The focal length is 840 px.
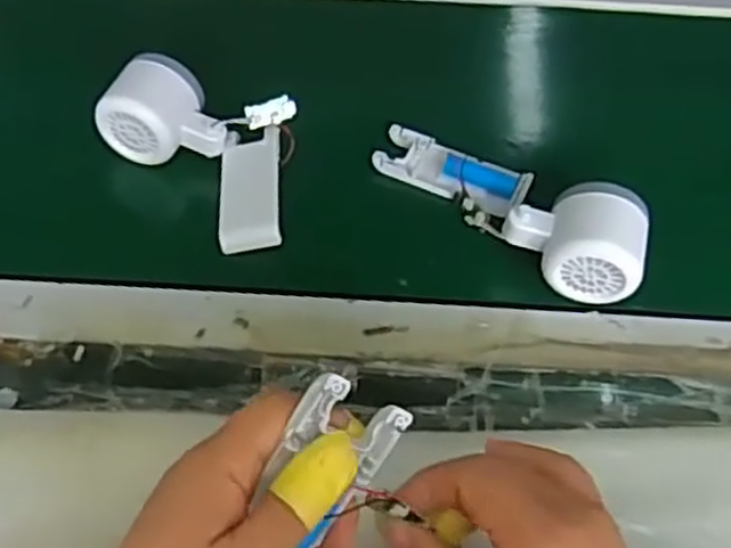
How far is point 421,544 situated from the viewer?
0.332 metres

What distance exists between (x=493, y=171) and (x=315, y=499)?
331mm

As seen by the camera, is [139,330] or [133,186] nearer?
[139,330]

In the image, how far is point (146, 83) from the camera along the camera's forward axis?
546 millimetres

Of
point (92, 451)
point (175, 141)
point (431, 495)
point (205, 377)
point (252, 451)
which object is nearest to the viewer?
point (252, 451)

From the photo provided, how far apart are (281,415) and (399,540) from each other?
0.076 m

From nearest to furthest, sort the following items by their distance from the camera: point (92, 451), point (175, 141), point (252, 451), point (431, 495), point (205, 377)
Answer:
point (252, 451) → point (431, 495) → point (92, 451) → point (205, 377) → point (175, 141)

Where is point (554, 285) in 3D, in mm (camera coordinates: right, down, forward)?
(115, 7, 517)

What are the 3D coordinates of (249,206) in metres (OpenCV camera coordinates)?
(-0.075, -0.044, 0.539)

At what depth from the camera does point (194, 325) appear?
1.632ft

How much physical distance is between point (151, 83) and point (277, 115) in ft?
0.281

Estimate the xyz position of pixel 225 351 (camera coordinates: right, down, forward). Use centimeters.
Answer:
(-8.3, 4.6, 49.1)

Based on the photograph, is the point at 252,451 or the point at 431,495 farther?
the point at 431,495

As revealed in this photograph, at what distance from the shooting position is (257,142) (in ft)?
1.876

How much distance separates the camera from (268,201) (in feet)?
1.778

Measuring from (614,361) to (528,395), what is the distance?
0.188ft

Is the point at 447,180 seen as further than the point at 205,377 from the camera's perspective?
Yes

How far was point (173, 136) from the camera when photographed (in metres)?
0.551

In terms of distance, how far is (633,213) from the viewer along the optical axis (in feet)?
1.670

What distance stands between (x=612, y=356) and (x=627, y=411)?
0.036 meters

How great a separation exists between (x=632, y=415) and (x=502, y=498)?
201mm

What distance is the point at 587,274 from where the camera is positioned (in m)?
0.505

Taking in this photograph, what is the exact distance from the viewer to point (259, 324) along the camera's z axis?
1.653ft
